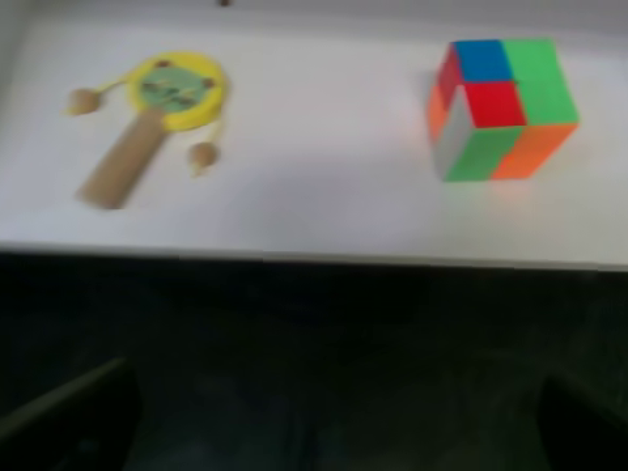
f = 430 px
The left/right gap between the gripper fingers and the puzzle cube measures 68 millimeters right.
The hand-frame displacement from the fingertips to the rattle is 96 millimeters left, 37 millimeters up and 175 millimeters forward.
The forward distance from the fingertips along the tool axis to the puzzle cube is 126 millimeters.
